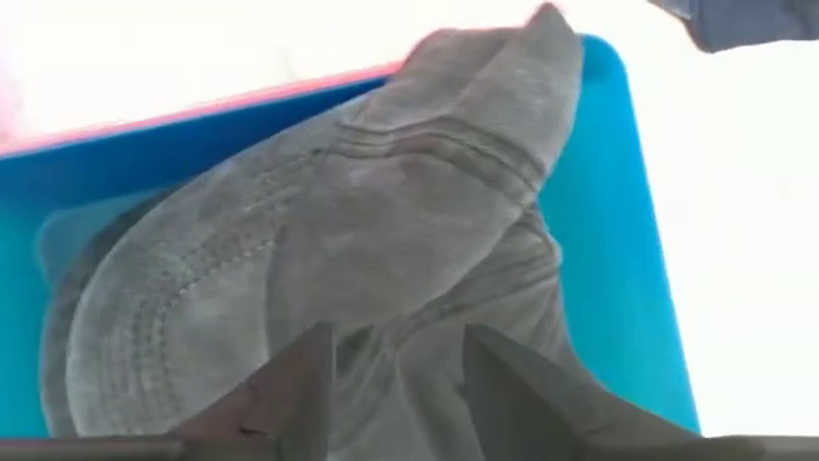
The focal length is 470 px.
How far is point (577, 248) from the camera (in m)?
0.23
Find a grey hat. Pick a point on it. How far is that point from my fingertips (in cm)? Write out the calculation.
Where the fingertips would meet: pixel (404, 340), depth ≈ 10.9 cm
Grey hat: pixel (333, 274), depth ≈ 13.7 cm
Ahead = object depth − fingertip depth = 13.7 − 10.9 = 2.8 cm
Right of the fingertips ≈ -1.8 cm
Down from the fingertips ≈ -1.5 cm
Distance = √(ahead² + right² + down²) = √(2.8² + (-1.8)² + (-1.5)²) = 3.7 cm
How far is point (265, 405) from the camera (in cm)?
6.5
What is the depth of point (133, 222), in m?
0.17
